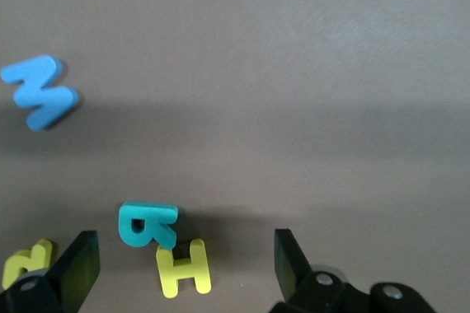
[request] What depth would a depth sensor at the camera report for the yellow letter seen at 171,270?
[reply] About 18.5 centimetres.
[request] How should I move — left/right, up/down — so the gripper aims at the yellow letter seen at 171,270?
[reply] Left by 1.0 centimetres, down by 3.0 centimetres.
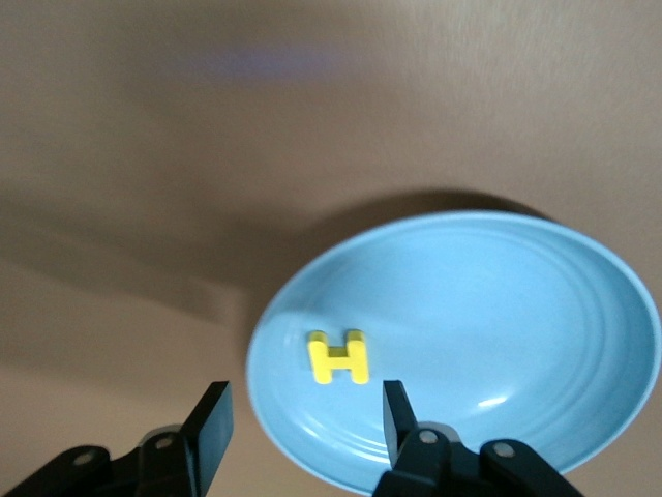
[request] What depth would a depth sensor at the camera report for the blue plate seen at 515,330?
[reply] About 20.5 centimetres.
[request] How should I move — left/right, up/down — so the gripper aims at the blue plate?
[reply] Right by 10.5 centimetres, up by 1.3 centimetres.
